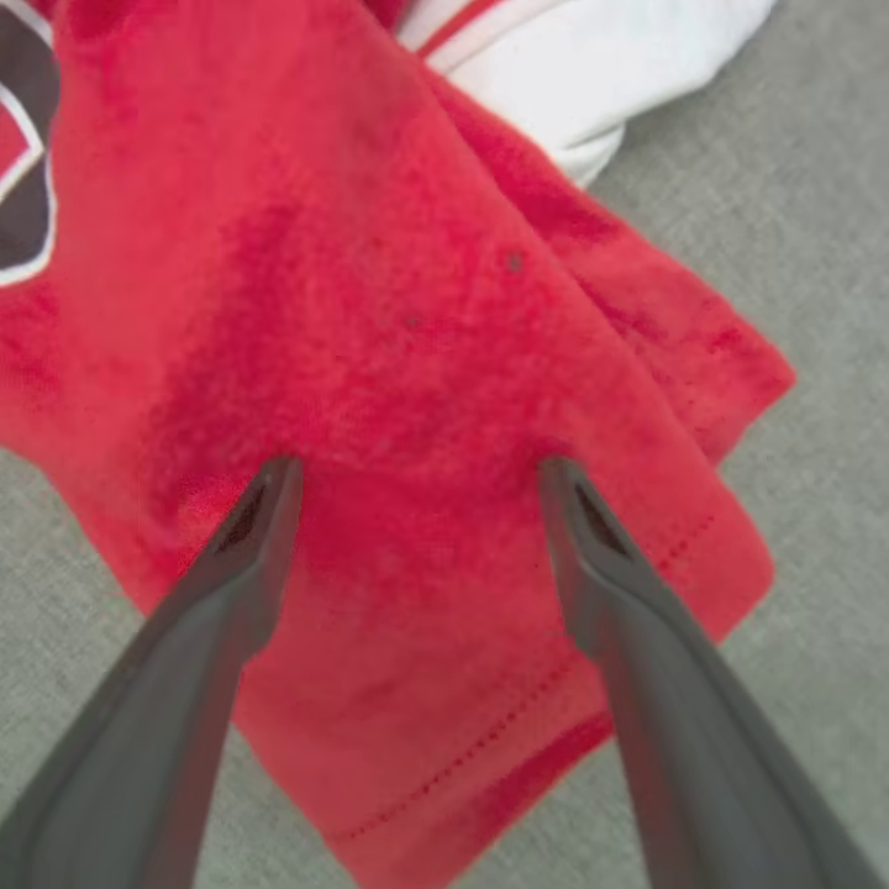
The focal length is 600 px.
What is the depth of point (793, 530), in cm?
13.5
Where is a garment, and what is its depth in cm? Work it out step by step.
Pixel: (175, 232)
Opposite edges: (46, 472), (460, 94)
Apparent size = √((460 - 46)² + (472 - 94)²) = 561 px
Physical size ≈ 10.2 cm
Distance from the camera = focal length · physical size / apparent size = 600 · 10.2 / 561 = 10.9 cm
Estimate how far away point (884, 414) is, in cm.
13.6
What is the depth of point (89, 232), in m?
0.107
